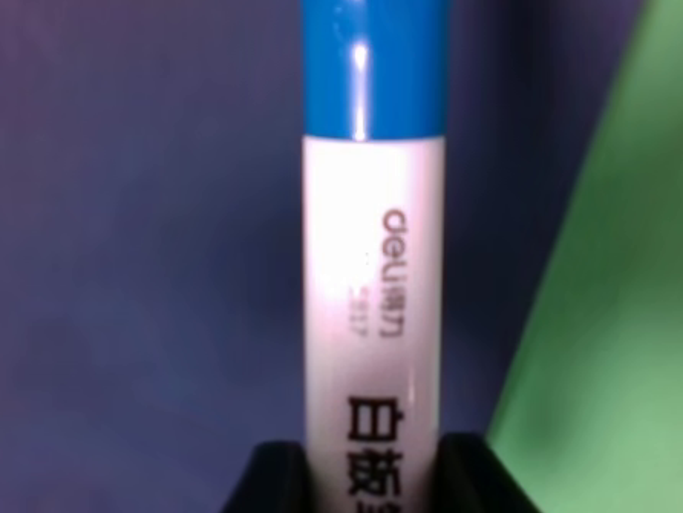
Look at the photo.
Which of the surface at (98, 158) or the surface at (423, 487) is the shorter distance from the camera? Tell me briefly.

the surface at (423, 487)

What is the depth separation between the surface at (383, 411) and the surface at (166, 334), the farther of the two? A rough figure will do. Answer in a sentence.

The surface at (166, 334) is farther by 87 mm.

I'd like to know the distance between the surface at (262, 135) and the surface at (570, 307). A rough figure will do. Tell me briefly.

Somewhere around 77 mm.

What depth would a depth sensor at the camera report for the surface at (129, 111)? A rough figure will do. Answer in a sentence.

It's about 170 mm away.

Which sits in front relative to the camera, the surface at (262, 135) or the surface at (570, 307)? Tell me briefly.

The surface at (262, 135), I think.

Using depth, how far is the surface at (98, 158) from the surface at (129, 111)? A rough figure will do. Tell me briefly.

Best guess: 11 mm.

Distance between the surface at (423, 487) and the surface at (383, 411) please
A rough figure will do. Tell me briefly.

Looks like 11 mm.

